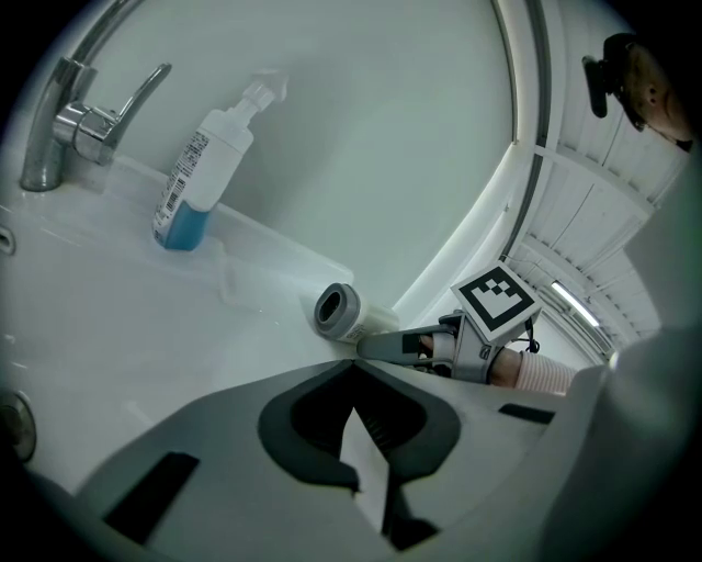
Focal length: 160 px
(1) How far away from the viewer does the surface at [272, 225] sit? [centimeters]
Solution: Approximately 35.3 centimeters.
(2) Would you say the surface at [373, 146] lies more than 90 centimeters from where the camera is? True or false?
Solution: False.
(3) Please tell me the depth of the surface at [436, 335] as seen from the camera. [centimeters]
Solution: The camera is 14.6 centimeters from the surface at [436, 335].
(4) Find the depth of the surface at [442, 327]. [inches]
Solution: That's 5.7 inches.
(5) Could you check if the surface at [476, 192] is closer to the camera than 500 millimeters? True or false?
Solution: False.
